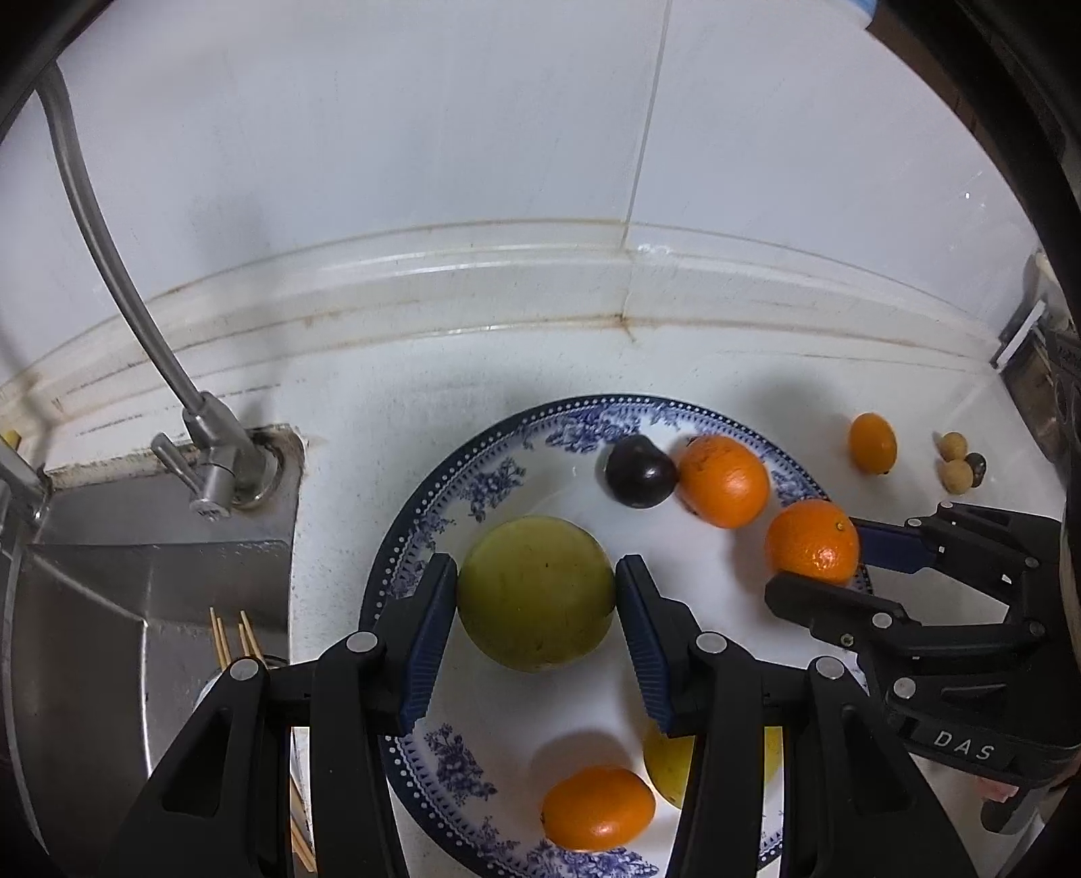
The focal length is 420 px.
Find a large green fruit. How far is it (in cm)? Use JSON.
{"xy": [534, 583], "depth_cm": 10.2}
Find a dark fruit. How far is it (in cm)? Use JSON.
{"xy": [640, 473], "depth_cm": 15.7}
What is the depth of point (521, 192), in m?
0.178
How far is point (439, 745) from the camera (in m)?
0.109
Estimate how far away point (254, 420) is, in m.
0.189
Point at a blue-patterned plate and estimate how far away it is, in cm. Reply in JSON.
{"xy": [474, 769], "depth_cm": 10.7}
